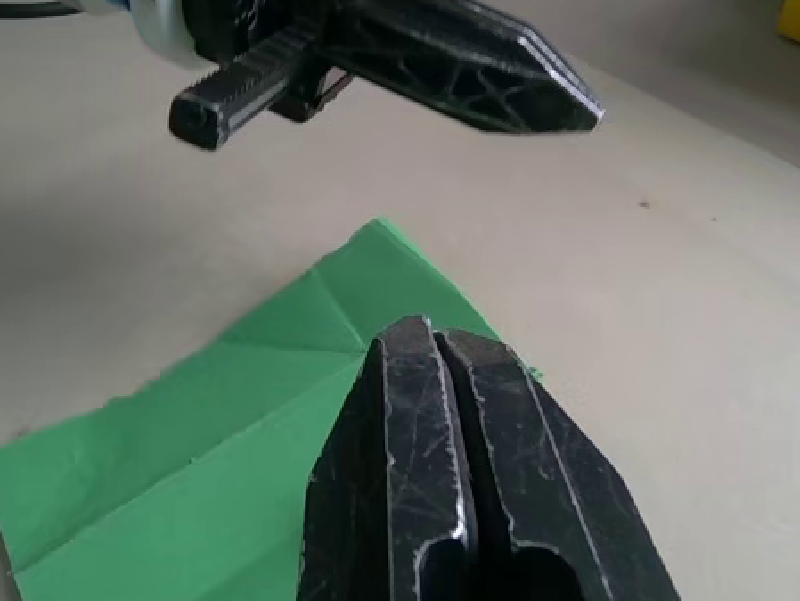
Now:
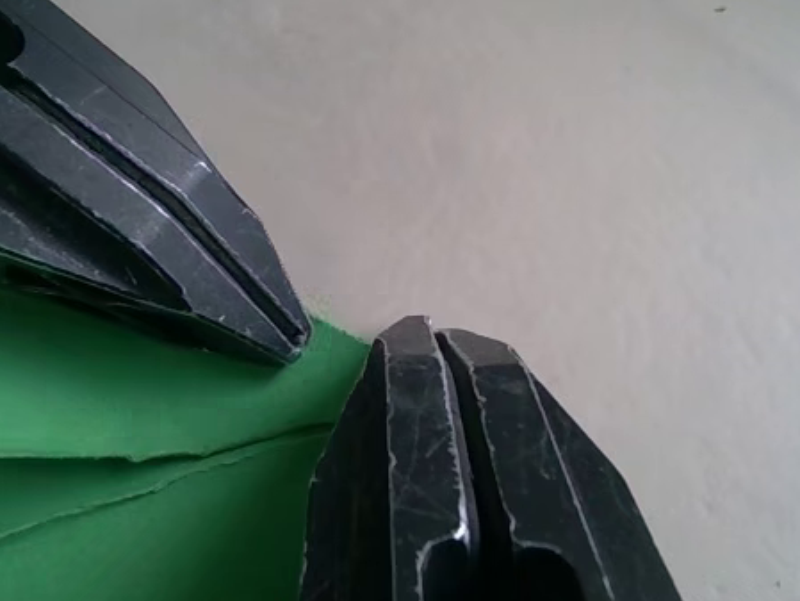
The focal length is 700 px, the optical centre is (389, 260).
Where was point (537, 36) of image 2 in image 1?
[603, 240]
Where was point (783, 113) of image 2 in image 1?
[752, 274]
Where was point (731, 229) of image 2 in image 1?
[722, 337]
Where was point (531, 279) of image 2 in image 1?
[610, 366]
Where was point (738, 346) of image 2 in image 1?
[728, 396]
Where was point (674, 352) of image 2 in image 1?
[691, 400]
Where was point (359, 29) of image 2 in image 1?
[501, 241]
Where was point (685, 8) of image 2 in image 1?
[690, 219]
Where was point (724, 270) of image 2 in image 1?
[718, 358]
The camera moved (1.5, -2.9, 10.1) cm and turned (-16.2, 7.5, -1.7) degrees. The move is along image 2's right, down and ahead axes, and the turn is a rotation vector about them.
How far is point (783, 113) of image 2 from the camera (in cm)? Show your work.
In image 1: (752, 274)
Lens distortion: small
With the camera's turn undone = (752, 274) rotated by (16.2, -7.5, 1.7) degrees = (654, 86)
Disparity in x = 654 − 783 = -129 px
Pixels from centre = 654 − 389 = 265 px
Depth = (focal length × move right − pixels from centre × move ahead) / disparity = (700 × 1.5 − 265 × 10.1) / (-129) = (1050 − 2676.5) / (-129) = -1626.5 / (-129) = 12.6 cm
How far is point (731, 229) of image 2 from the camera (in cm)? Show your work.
In image 1: (722, 337)
Lens distortion: small
With the camera's turn undone = (722, 337) rotated by (16.2, -7.5, 1.7) degrees = (618, 147)
Disparity in x = 618 − 731 = -113 px
Pixels from centre = 618 − 389 = 229 px
Depth = (focal length × move right − pixels from centre × move ahead) / disparity = (700 × 1.5 − 229 × 10.1) / (-113) = (1050 − 2312.9) / (-113) = -1262.9 / (-113) = 11.2 cm
